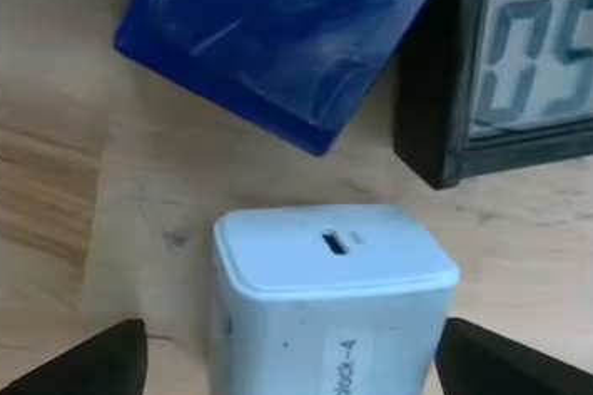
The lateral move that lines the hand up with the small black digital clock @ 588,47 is 4.1 cm right.
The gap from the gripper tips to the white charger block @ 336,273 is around 3.1 cm.
